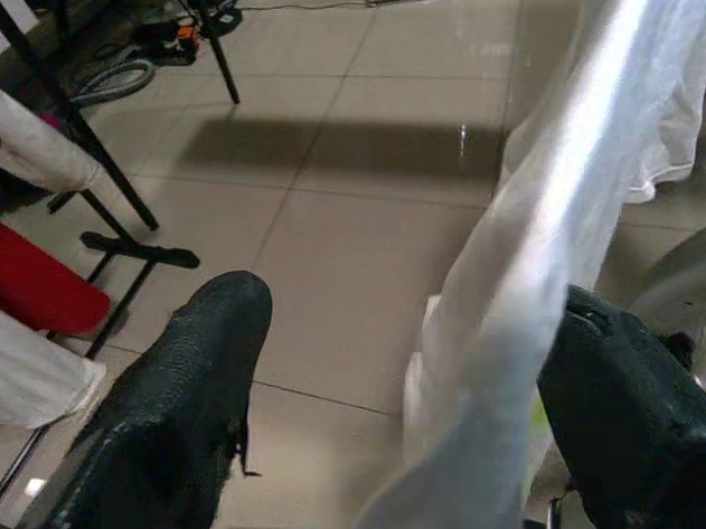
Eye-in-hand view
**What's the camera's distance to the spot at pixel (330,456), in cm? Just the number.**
84.7

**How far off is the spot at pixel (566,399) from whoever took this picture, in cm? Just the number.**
8.0

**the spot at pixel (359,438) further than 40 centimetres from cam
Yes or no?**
yes

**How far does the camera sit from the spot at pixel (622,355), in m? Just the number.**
0.069

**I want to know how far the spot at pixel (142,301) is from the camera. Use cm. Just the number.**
108.5

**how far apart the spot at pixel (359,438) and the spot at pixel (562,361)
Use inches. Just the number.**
32.9

